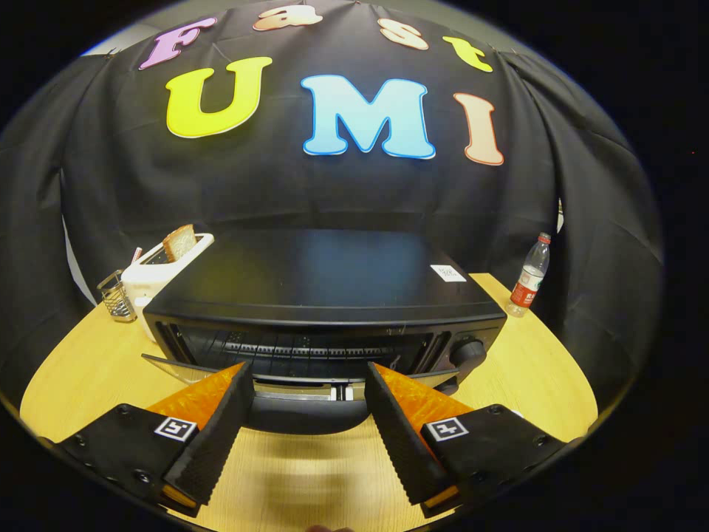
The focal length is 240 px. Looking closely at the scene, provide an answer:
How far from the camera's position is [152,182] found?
411 millimetres

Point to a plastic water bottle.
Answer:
(529, 276)

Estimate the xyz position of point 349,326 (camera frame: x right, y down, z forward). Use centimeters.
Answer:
(-0.2, 4.8, 16.0)

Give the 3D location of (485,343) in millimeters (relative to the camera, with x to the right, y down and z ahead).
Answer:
(131, 83, 194)

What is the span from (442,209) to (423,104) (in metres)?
0.36

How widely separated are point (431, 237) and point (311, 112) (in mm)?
506

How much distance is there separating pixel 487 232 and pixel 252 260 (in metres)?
0.74

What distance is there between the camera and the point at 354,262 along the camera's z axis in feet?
0.83

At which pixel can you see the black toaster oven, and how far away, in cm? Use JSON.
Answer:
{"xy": [323, 284], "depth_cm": 20.6}

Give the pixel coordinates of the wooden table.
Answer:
[522, 369]

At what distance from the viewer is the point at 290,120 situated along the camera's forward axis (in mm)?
454

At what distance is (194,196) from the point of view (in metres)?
0.47

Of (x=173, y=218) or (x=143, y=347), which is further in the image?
(x=173, y=218)

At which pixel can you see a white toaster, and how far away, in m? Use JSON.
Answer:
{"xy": [160, 269], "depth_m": 0.243}

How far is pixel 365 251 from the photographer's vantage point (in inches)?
11.19

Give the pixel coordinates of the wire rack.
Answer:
(308, 349)

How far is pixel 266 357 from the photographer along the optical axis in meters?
0.29

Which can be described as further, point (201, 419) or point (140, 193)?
point (140, 193)

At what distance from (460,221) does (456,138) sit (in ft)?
0.95

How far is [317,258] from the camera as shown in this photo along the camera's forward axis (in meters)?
0.26

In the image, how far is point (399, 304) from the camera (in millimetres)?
185

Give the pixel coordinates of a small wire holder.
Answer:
[116,296]

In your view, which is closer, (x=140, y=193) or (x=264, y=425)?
(x=264, y=425)
